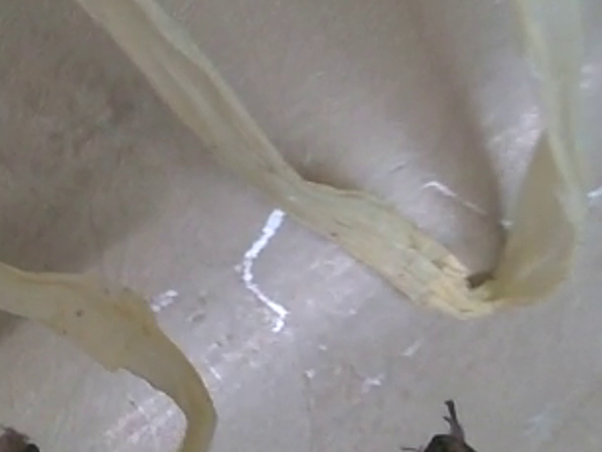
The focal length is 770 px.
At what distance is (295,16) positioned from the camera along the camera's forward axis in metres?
0.159

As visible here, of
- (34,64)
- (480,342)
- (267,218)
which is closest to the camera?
(34,64)

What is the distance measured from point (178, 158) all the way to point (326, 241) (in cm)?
3.8

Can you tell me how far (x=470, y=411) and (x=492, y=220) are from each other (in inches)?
1.88

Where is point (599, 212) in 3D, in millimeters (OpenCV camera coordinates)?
(70, -3, 189)

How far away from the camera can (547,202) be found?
0.182 metres

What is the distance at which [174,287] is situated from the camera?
0.165 meters

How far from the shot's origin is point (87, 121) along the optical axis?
15.2 centimetres

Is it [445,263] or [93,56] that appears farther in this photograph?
[445,263]

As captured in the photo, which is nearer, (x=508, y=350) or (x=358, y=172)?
(x=358, y=172)

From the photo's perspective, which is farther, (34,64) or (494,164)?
(494,164)

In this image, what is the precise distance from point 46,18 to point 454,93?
0.289 feet

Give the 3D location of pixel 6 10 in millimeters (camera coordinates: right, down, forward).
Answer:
(-57, -42, 143)

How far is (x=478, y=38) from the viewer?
0.560 ft

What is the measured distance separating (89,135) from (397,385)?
92mm

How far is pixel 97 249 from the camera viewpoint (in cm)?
15.9

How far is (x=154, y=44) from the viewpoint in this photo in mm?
152

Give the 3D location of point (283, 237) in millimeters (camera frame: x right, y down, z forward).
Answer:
(-4, 3, 169)

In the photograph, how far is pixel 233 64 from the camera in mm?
157

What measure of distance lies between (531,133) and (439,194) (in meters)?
0.025

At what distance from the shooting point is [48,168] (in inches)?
5.99

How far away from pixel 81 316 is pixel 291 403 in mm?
52

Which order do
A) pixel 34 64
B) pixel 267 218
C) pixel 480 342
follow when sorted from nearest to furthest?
pixel 34 64, pixel 267 218, pixel 480 342
